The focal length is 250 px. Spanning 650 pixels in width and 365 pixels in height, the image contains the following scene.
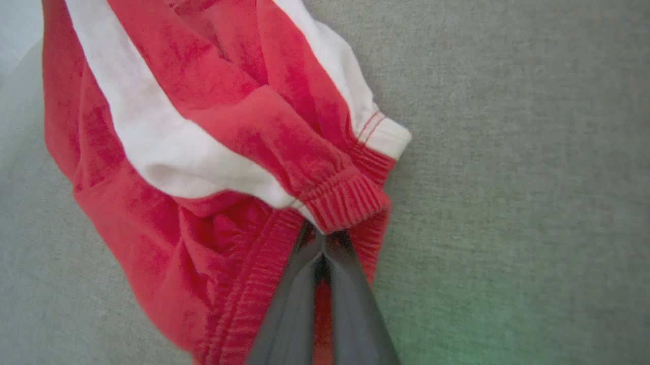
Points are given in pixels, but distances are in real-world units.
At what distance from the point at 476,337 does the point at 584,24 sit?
14.4 cm

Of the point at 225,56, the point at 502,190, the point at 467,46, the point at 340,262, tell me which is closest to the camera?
the point at 340,262

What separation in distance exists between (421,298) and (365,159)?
0.184ft

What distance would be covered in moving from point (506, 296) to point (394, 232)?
0.04 m

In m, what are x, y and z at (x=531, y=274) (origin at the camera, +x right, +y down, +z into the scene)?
(0.072, 0.032, 0.083)

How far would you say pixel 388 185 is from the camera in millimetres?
107

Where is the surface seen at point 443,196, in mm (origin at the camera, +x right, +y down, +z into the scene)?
(48, 6, 99)

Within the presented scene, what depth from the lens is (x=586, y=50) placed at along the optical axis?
0.10 metres

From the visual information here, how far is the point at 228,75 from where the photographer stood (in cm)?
13.3

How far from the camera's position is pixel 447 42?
122 mm

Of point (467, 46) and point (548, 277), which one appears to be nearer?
point (548, 277)

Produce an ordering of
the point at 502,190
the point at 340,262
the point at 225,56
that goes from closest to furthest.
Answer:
the point at 340,262
the point at 502,190
the point at 225,56

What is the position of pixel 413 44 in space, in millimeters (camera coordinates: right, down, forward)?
(47, -70, 128)

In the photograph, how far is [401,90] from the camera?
120 millimetres

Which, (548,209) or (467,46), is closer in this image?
(548,209)

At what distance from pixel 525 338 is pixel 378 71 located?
0.12 meters

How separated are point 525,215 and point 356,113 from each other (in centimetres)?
7.4

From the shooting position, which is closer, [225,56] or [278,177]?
[278,177]

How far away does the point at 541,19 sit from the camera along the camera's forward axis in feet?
0.37

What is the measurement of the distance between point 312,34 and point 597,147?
0.13m

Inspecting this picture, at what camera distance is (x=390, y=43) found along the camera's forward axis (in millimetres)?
132

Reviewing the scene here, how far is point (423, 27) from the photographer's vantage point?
130 mm

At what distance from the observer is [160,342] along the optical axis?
123mm
